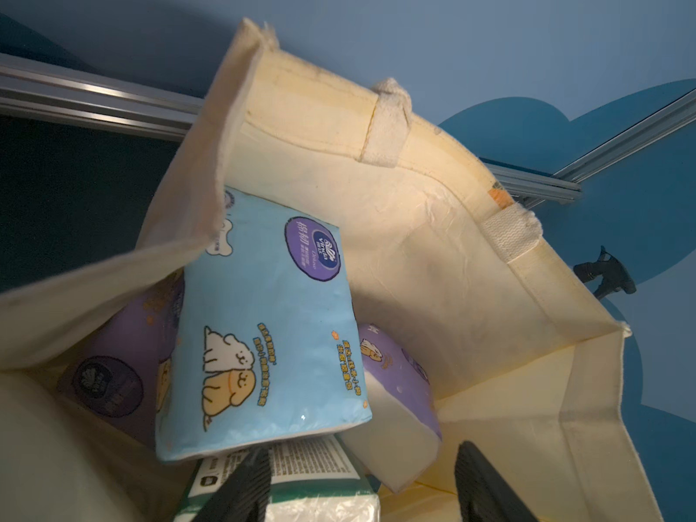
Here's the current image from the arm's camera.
pixel x=386, y=380 z distance from camera:
228mm
the tissues seen at x=263, y=325 depth value:
152mm
pixel x=556, y=47 range from camera:
330mm
pixel x=494, y=316 distance from lens:
220mm
more distant: pixel x=572, y=195 or pixel x=514, y=118:
Pixel x=572, y=195
estimated 3D distance, pixel x=427, y=211 to the tissues seen at x=263, y=325:
122mm
pixel x=386, y=380–pixel x=494, y=316 distance:
97mm
distance camera to pixel x=427, y=211:
193mm
